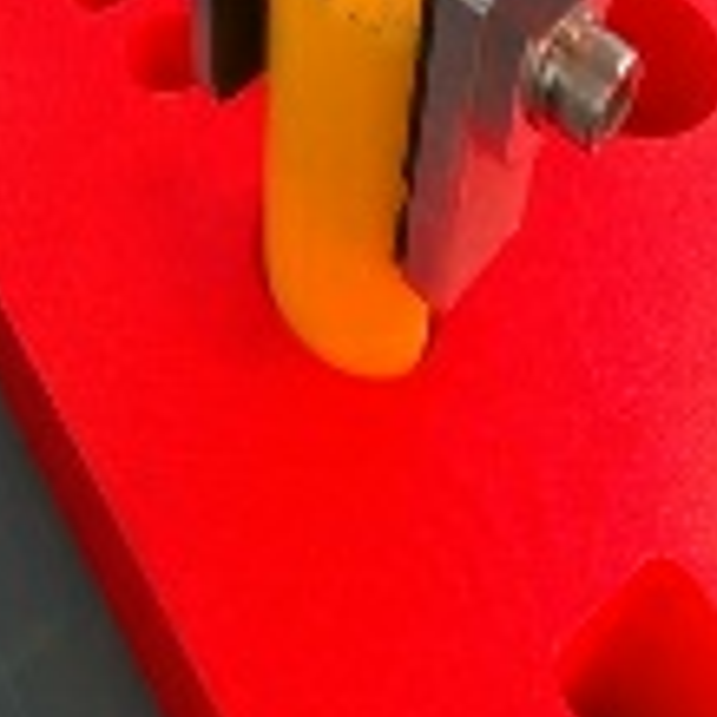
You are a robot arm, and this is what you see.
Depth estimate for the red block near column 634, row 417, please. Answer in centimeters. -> 15.8 centimeters
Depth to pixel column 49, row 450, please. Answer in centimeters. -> 18.3 centimeters
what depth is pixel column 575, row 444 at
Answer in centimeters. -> 15.6 centimeters
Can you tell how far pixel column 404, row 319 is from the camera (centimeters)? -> 15.5 centimeters
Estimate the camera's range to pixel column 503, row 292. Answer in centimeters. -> 16.9 centimeters
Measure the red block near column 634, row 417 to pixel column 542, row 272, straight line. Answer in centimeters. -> 2.4 centimeters
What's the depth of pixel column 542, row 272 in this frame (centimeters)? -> 17.1 centimeters
